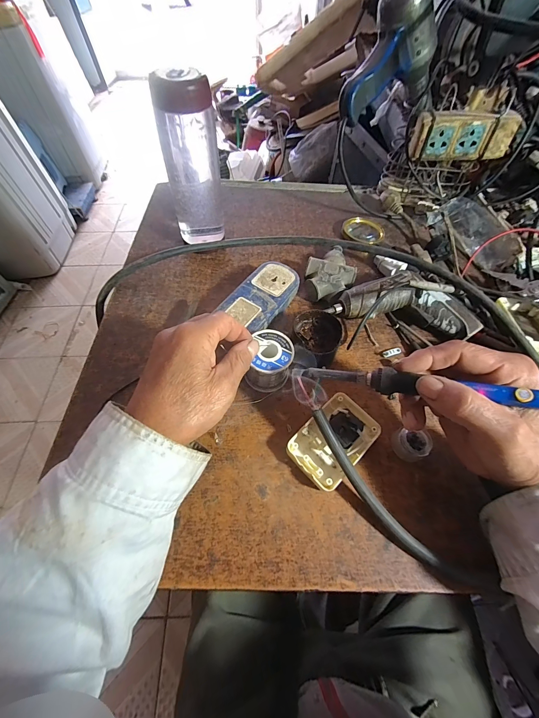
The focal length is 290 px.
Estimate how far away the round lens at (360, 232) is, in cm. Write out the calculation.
Edge pixels: (341, 226), (384, 234)
Actual size ≈ 7.2 cm
Size in the image = √((384 - 341)² + (234 - 226)²) = 44 px
Distance from the camera = focal length × actual size / size in the image = 290 × 7.2 / 44 = 47.5 cm
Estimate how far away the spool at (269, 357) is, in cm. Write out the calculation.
Edge pixels: (269, 329), (269, 393)
Actual size ≈ 7.0 cm
Size in the image = 393 - 329 = 64 px
Distance from the camera = focal length × actual size / size in the image = 290 × 7.0 / 64 = 31.7 cm
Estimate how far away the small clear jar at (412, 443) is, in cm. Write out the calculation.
Edge pixels: (392, 445), (432, 445)
Actual size ≈ 4.1 cm
Size in the image = 432 - 392 = 40 px
Distance from the camera = focal length × actual size / size in the image = 290 × 4.1 / 40 = 29.7 cm
